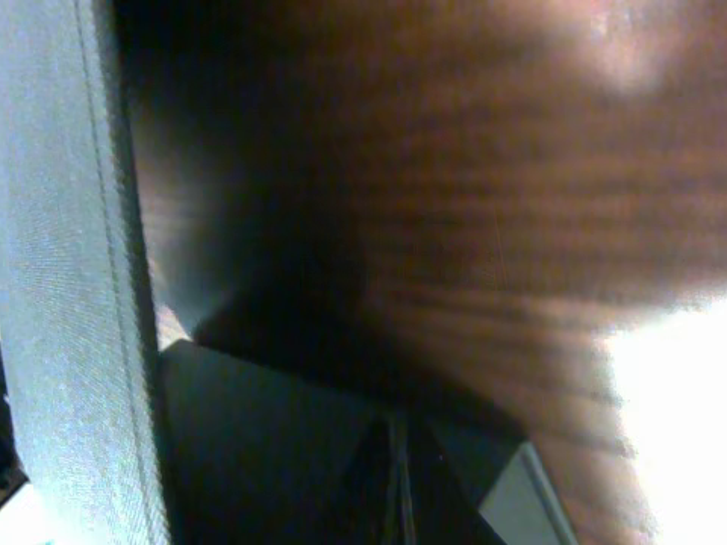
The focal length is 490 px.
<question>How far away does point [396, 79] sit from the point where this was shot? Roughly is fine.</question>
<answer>8 centimetres</answer>
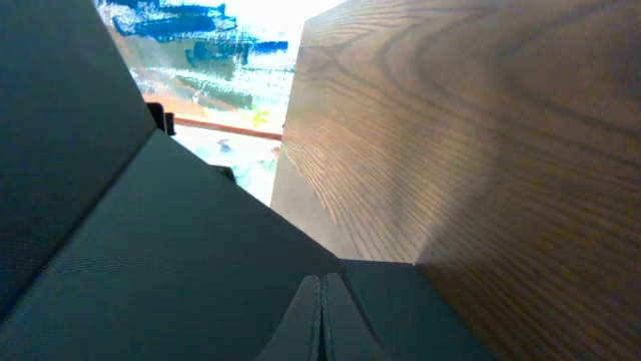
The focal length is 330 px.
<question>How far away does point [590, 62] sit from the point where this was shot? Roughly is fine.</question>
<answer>18 centimetres</answer>
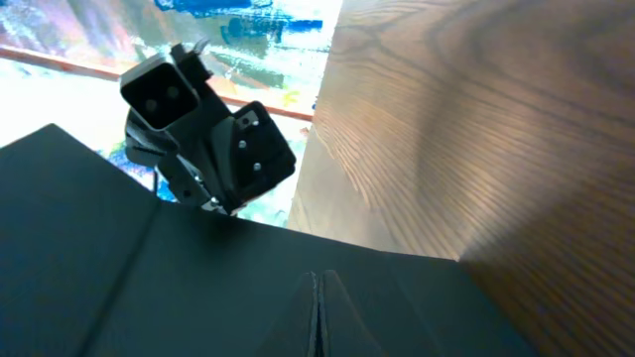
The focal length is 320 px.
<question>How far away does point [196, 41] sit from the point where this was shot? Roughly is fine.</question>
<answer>102 centimetres</answer>
